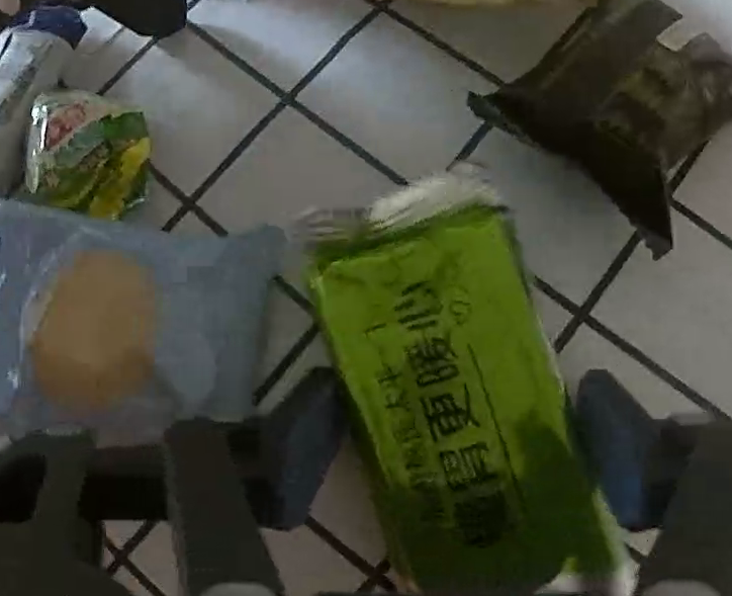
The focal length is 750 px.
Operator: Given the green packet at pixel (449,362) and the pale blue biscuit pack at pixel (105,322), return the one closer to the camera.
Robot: the green packet
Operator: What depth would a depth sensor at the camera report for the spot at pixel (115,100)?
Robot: 200 millimetres
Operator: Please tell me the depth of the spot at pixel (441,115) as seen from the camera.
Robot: 189 millimetres
